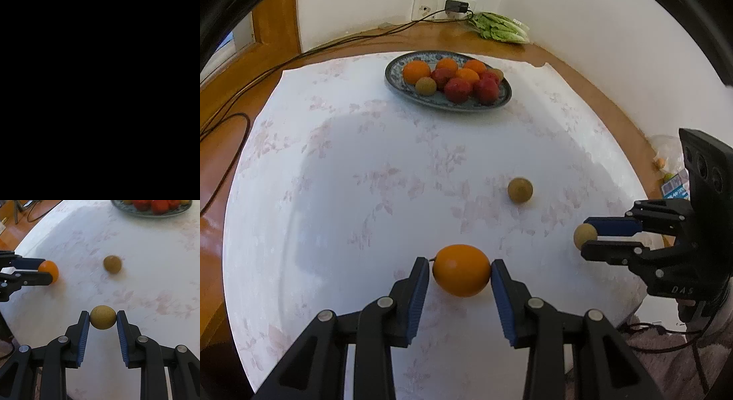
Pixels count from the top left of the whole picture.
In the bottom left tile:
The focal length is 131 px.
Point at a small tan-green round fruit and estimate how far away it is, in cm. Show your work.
Pixel: (103, 317)
Edges: (103, 305), (103, 330)
Apparent size = 330 - 305 = 25 px
Actual size: about 2.3 cm
Distance from the camera = focal length * actual size / apparent size = 131 * 2.3 / 25 = 12.1 cm
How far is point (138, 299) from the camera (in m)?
0.15
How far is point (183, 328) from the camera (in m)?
0.12
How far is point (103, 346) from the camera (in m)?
0.14
